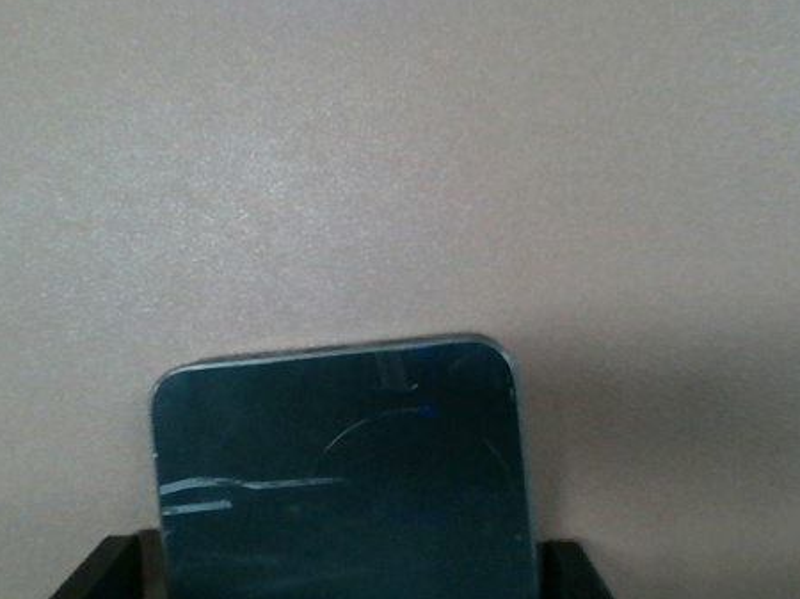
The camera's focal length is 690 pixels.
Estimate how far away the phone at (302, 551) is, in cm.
13.8
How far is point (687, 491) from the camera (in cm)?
14.4
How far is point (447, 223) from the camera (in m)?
0.148
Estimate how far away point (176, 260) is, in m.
0.153
